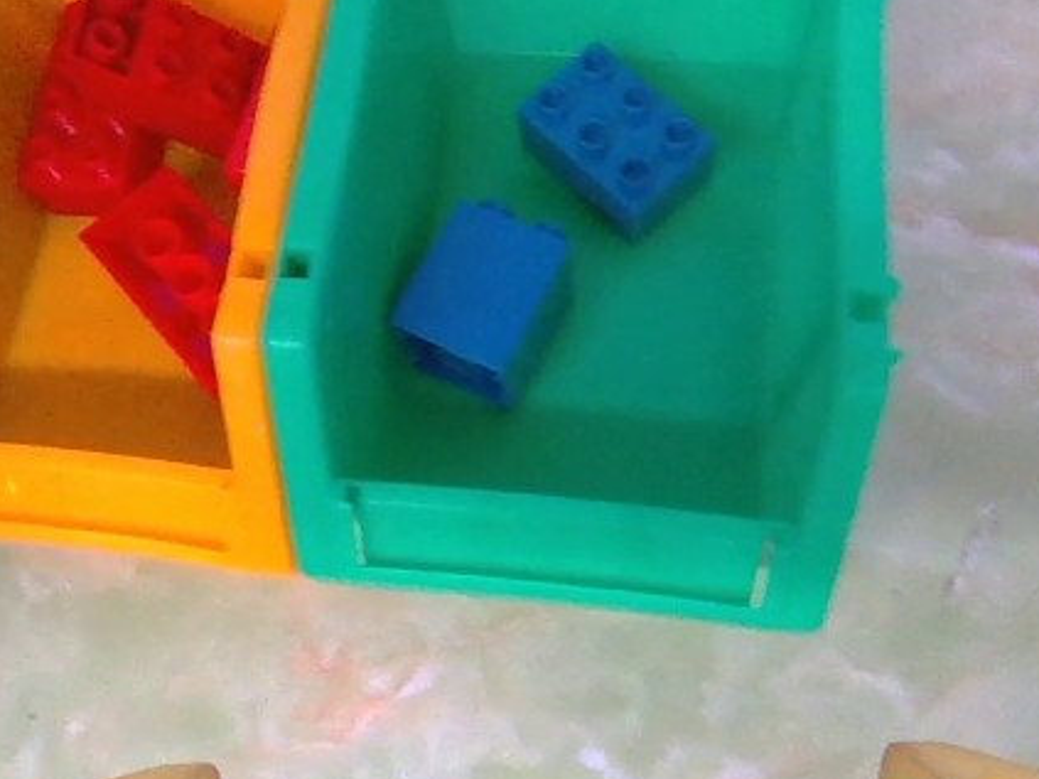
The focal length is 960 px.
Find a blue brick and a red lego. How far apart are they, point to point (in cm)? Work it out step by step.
Blue brick: pixel (600, 126), depth ~ 25.9 cm
Red lego: pixel (151, 60), depth ~ 26.0 cm
Gap across the image ~ 12.4 cm
Depth gap = 26.0 - 25.9 = 0.1 cm
Distance = sqrt(gap across the image**2 + depth gap**2) = sqrt(12.4**2 + 0.1**2) = 12.4 cm
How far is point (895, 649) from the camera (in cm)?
23.6
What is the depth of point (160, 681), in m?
0.252
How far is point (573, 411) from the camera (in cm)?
25.9
